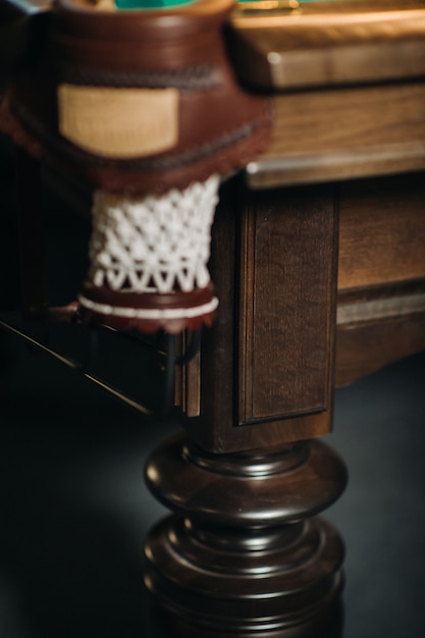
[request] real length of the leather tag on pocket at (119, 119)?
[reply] approx. 0.08 metres
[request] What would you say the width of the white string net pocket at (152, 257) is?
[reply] approx. 0.11 metres
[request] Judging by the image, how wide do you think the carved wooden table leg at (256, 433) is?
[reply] approx. 0.16 metres
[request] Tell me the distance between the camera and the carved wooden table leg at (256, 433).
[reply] approx. 1.56 metres
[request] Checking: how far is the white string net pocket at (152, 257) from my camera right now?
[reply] approx. 1.33 metres
